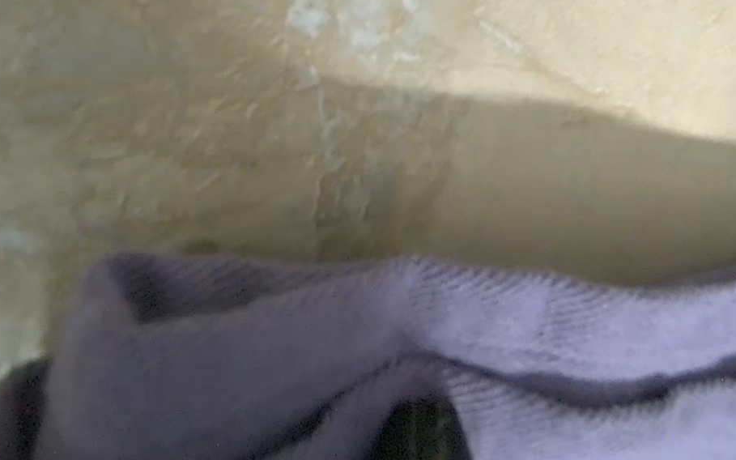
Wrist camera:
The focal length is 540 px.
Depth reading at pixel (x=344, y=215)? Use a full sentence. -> The depth at pixel (x=344, y=215) is 4.0 inches.
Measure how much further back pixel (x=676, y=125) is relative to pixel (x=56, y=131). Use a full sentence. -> Pixel (x=676, y=125) is more remote from the camera than pixel (x=56, y=131) by 1.1 inches.
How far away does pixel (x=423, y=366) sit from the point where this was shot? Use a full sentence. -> The z-distance from the camera to pixel (x=423, y=366) is 3.7 inches.
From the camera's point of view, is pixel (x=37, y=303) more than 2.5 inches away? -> yes
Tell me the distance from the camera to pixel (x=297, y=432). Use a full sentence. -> Looking through the camera, pixel (x=297, y=432) is about 3.5 inches away.
